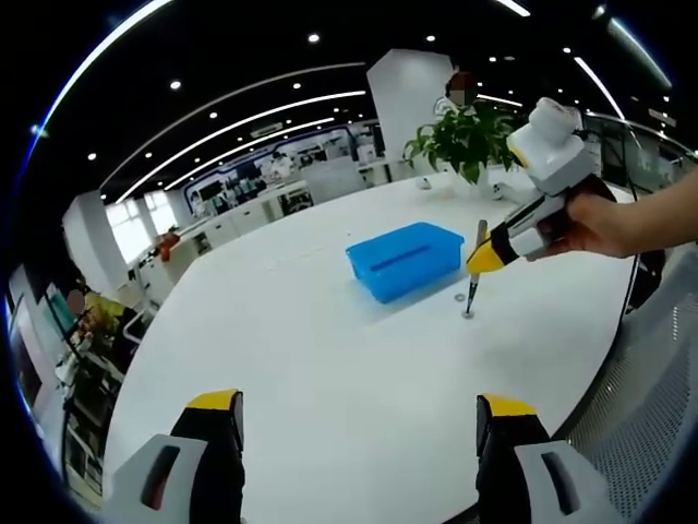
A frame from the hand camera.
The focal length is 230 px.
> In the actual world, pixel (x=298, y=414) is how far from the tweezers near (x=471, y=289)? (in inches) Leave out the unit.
9.5
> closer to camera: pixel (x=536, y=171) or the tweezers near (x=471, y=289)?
pixel (x=536, y=171)
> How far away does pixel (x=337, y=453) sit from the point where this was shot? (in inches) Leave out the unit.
6.6
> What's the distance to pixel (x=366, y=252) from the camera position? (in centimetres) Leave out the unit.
40.7
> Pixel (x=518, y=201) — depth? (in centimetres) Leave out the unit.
56.3
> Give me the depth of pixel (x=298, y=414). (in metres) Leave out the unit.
0.211
